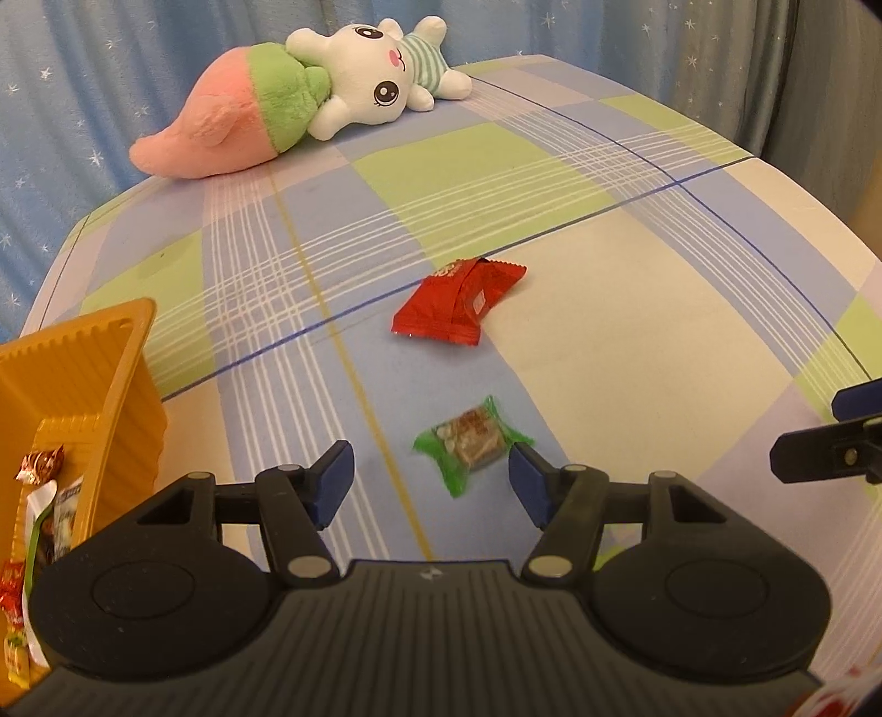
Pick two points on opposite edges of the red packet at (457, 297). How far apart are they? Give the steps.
Real span ≈ 3.5 cm
Opposite edges: (426, 277), (483, 315)
Span in pixels = sqrt((483 - 426)^2 + (315 - 277)^2) = 69 px
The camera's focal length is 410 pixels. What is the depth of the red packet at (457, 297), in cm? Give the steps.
Distance = focal length * real span / span in pixels = 410 * 3.5 / 69 = 20.8 cm
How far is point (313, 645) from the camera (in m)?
0.04
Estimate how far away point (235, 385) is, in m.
0.21
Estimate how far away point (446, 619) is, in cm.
4.9
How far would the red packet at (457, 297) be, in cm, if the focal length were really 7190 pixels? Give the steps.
Distance = focal length * real span / span in pixels = 7190 * 3.5 / 69 = 364.7 cm
